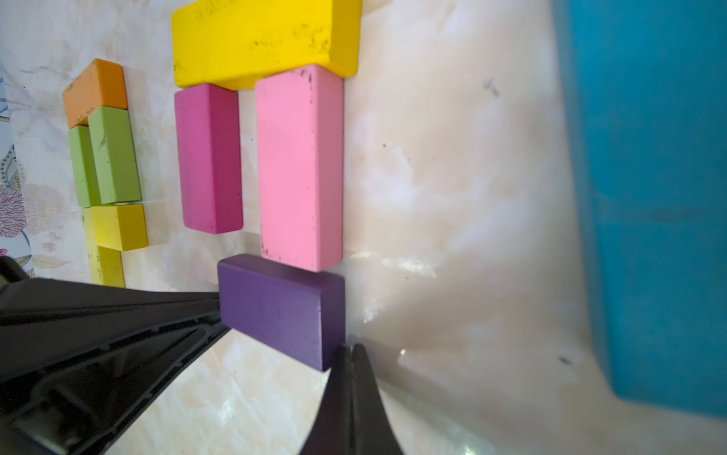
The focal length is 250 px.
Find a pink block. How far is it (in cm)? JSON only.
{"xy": [299, 97], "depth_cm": 8.0}
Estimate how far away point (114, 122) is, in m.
0.174
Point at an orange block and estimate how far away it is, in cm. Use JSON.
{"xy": [97, 89], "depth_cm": 17.0}
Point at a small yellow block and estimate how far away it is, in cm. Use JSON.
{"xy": [119, 226], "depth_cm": 17.5}
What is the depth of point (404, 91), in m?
0.079
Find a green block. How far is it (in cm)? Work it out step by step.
Position in the image: (109, 125)
Opposite edges: (94, 157), (134, 151)
Apparent span = sqrt((134 - 94)^2 + (157 - 151)^2) = 40 px
Real span: about 3.0 cm
Distance from the camera = focal length * real span / apparent span = 250 * 3.0 / 40 = 18.8 cm
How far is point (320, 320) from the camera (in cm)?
8.2
